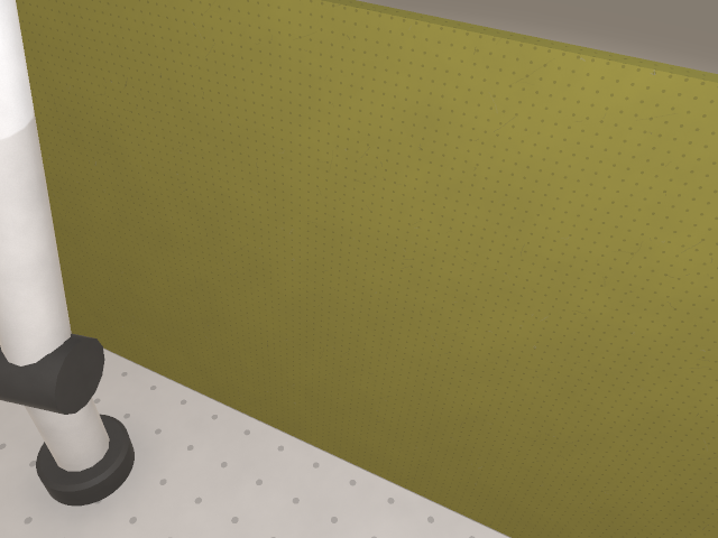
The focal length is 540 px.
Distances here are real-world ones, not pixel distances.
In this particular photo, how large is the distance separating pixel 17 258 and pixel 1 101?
101mm

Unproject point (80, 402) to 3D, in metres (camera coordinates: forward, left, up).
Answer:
(0.423, 0.220, -0.106)

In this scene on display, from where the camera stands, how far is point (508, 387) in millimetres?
629

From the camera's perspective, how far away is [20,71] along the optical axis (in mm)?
318

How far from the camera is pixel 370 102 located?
0.491 m

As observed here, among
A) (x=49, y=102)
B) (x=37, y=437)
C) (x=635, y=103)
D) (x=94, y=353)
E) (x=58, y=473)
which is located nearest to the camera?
(x=635, y=103)

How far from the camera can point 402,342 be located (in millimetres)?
662

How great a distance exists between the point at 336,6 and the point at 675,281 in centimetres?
37.7

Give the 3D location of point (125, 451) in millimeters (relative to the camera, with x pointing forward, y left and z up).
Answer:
(502, 219, -171)

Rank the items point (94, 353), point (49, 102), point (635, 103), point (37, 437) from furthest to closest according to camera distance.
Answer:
point (49, 102)
point (37, 437)
point (94, 353)
point (635, 103)

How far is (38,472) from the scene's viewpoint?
48.1 centimetres

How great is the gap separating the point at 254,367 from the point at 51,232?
0.506 metres

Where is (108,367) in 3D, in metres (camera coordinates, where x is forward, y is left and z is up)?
(0.613, 0.286, -0.112)

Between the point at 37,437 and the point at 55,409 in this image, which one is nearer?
the point at 55,409

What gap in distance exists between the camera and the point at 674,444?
0.574 meters

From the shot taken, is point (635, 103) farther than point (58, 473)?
No

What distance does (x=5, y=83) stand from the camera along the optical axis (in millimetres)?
309

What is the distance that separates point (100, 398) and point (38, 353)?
0.211m

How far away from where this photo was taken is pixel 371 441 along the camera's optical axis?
0.821m

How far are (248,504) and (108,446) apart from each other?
0.464ft

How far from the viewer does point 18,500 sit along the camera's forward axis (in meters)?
0.493

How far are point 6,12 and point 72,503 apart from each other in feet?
1.334

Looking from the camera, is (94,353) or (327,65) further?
(327,65)
